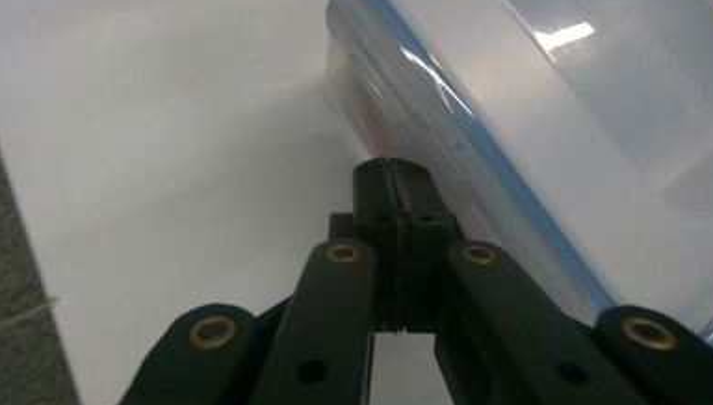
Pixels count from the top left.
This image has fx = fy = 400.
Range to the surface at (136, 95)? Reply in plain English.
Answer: In camera coordinates, the surface at (136, 95) has a depth of 5.4in.
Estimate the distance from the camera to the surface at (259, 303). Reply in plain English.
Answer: The depth at the surface at (259, 303) is 5.0in.
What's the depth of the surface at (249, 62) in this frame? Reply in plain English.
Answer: The surface at (249, 62) is at a depth of 5.8in.
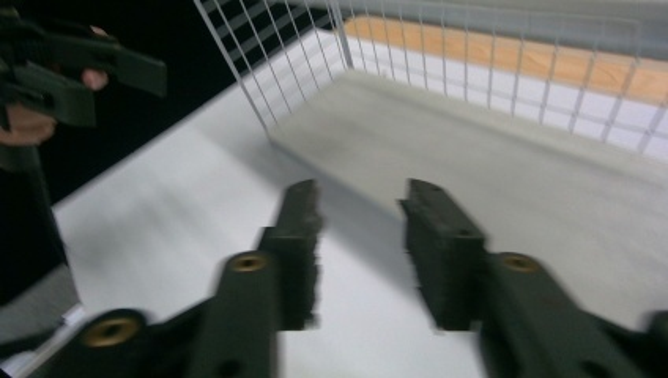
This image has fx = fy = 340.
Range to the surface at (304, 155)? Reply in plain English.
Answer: In camera coordinates, the surface at (304, 155) has a depth of 14.8in.
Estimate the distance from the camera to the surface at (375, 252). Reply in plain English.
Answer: The depth at the surface at (375, 252) is 11.4in.
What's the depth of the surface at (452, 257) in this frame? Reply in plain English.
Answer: The surface at (452, 257) is at a depth of 2.9in.
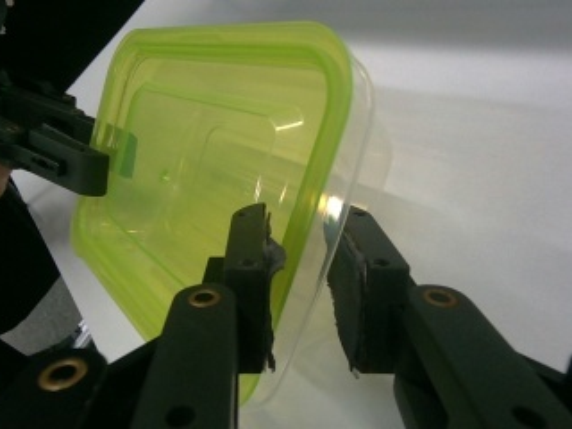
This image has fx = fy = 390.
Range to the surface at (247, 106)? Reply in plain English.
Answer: In camera coordinates, the surface at (247, 106) has a depth of 6.3in.
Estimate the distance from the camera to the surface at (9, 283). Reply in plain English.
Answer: The depth at the surface at (9, 283) is 44.6in.
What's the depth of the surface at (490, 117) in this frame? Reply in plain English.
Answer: The surface at (490, 117) is at a depth of 6.2in.
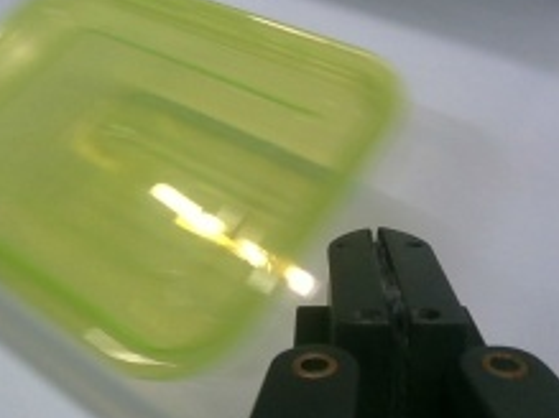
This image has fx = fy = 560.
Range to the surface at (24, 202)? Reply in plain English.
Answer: In camera coordinates, the surface at (24, 202) has a depth of 8.8in.
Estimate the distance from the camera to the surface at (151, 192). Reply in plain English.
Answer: The depth at the surface at (151, 192) is 8.5in.
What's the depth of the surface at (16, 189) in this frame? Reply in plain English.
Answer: The surface at (16, 189) is at a depth of 9.0in.
